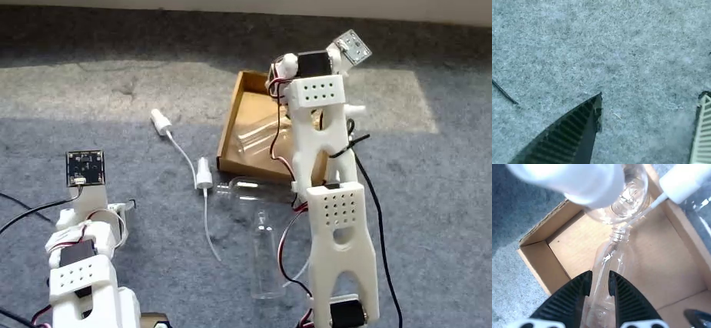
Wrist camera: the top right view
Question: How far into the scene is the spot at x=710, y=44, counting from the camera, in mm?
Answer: roughly 136 mm

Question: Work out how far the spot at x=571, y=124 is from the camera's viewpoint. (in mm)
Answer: roughly 108 mm

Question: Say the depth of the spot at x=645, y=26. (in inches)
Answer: roughly 5.8 in

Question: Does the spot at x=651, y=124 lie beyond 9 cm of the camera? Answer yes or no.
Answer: yes

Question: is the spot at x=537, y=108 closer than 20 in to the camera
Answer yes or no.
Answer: yes

